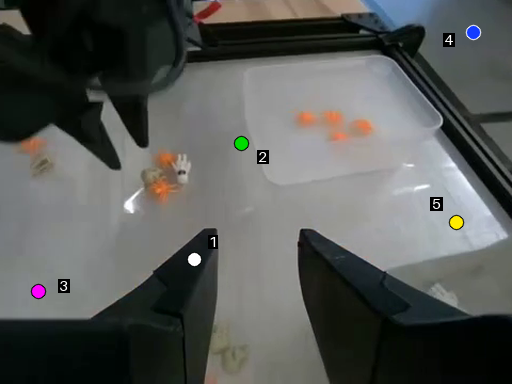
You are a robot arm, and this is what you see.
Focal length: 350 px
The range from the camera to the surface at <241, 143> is 40.6 centimeters.
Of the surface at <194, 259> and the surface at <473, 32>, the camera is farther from the surface at <473, 32>.
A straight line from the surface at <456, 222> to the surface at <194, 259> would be 36.1 centimeters long.
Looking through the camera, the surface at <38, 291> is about 27.9 centimeters away.
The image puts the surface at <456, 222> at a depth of 36.8 centimeters.
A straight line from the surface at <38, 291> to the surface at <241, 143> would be 25.1 centimeters long.
